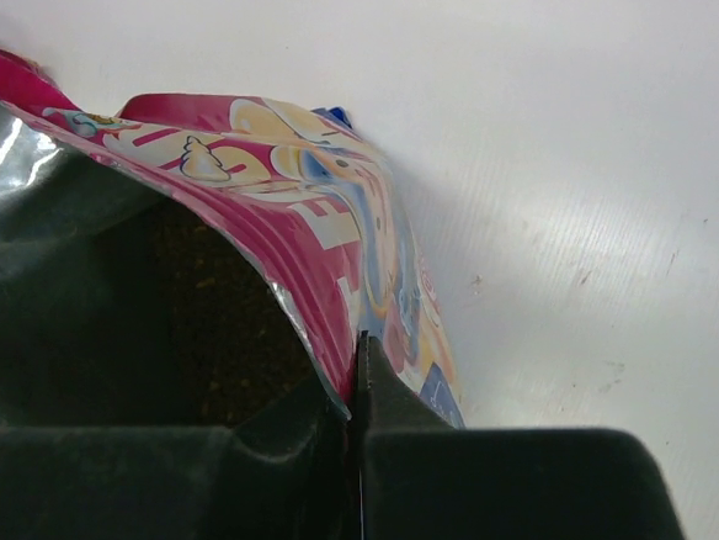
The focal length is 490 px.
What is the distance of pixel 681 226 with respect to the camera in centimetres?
36.3

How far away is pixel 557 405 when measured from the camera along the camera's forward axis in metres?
0.391

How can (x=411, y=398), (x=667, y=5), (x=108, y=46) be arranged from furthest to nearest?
(x=108, y=46) > (x=667, y=5) > (x=411, y=398)

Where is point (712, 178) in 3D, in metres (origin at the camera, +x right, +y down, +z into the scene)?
(0.269, -0.070, 0.357)

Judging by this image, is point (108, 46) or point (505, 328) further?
point (108, 46)

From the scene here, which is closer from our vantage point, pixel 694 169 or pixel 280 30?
pixel 694 169

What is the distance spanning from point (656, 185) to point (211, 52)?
15.21 inches

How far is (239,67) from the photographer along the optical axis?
42.5cm

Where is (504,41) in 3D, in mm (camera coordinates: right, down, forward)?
(115, -181, 380)

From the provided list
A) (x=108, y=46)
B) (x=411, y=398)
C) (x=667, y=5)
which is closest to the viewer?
(x=411, y=398)

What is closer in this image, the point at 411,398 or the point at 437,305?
the point at 411,398

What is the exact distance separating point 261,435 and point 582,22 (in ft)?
1.343

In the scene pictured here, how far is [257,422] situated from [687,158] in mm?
401

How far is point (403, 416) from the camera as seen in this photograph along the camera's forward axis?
8.4 cm

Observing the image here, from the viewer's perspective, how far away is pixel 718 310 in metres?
0.362

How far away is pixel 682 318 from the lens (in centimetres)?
36.8

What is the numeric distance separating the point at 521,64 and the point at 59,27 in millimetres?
416

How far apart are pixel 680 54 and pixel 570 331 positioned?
0.225 metres

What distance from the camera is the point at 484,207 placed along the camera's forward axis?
1.286ft

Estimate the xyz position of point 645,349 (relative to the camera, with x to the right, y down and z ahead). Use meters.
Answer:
(0.229, 0.064, 0.375)

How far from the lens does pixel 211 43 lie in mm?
429

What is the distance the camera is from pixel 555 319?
38.7cm

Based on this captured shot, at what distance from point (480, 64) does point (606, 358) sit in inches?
10.10
